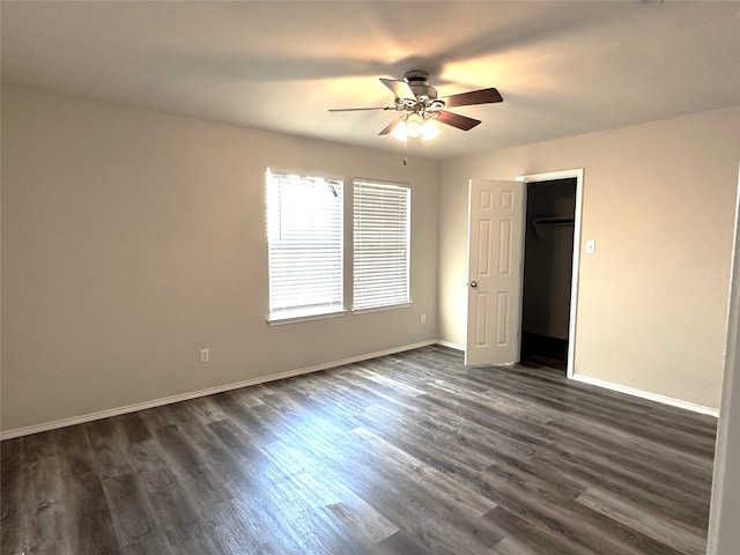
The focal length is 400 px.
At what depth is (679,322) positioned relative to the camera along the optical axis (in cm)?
359

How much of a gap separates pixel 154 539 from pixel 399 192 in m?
4.26

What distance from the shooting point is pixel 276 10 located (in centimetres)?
194

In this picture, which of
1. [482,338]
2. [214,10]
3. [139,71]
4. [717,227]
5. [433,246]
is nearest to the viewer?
[214,10]

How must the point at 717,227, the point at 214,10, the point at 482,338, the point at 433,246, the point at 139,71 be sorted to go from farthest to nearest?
the point at 433,246, the point at 482,338, the point at 717,227, the point at 139,71, the point at 214,10

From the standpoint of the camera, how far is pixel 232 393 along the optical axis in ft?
12.7

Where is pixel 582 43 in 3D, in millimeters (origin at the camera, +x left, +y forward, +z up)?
(-1174, 2230, 1296)

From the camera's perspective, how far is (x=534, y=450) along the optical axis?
2832 millimetres

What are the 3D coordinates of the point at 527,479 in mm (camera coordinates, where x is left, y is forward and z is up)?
(-975, 2490, -1247)

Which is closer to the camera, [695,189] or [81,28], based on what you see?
[81,28]

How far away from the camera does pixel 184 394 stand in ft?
12.2

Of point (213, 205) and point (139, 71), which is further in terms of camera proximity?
point (213, 205)

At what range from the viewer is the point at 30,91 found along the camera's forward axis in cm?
292

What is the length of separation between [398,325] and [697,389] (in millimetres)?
3085

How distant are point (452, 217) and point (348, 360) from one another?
2.33 m

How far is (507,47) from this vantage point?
7.50ft

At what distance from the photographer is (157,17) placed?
6.61ft

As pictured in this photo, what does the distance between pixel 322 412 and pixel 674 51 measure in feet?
11.3

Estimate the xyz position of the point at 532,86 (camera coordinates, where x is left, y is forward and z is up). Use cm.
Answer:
(-114, 283, 134)

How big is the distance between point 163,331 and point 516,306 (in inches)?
149

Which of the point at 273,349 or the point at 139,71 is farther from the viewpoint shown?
the point at 273,349

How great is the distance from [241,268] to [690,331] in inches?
163

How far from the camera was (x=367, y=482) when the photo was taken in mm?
2451
